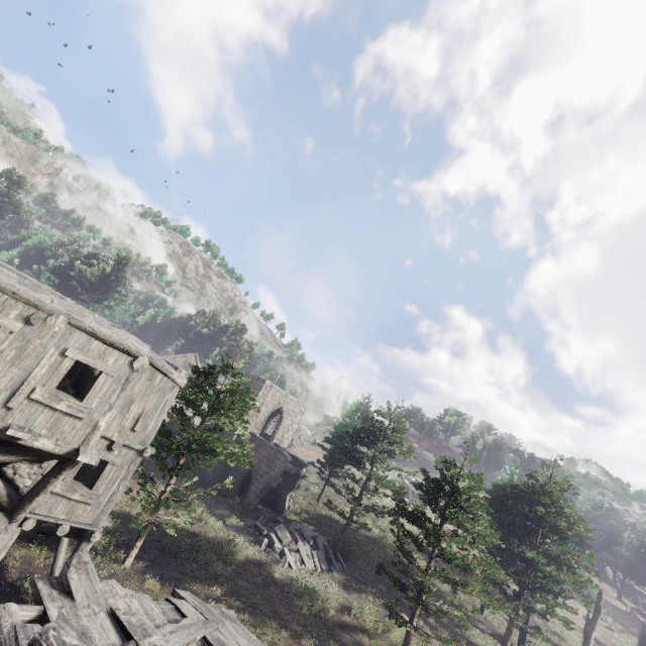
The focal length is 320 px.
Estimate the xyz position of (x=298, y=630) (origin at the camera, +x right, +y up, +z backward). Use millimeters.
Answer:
(-1026, -12757, -13406)

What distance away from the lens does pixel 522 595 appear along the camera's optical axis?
63.4ft

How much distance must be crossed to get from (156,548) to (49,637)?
14923mm

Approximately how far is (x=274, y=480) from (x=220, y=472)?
6097 millimetres

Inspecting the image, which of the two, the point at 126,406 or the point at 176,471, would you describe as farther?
the point at 176,471

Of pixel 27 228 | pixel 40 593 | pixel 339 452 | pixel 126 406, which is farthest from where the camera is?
pixel 27 228

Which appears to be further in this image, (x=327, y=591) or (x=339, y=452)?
(x=339, y=452)

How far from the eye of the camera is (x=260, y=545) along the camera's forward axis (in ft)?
63.8

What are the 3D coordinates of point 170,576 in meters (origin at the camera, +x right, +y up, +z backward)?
(-6.69, -11.11, -14.13)

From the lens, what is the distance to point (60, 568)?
1112 centimetres

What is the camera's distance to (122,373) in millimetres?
9203

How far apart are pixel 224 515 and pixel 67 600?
61.5 feet

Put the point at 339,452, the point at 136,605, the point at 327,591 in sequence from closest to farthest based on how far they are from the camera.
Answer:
the point at 136,605
the point at 327,591
the point at 339,452

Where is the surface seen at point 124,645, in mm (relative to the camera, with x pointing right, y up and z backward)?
(-3061, -4977, -4984)

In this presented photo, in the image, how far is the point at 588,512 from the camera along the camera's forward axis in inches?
2511

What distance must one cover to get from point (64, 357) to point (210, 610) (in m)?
7.07

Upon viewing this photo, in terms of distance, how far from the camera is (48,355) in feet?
26.6

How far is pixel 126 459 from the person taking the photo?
11352mm

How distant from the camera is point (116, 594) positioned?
638 cm

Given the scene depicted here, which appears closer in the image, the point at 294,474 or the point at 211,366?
the point at 211,366

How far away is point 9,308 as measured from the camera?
7645 millimetres

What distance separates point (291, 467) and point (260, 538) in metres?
5.67

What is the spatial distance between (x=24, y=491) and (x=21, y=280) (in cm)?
632
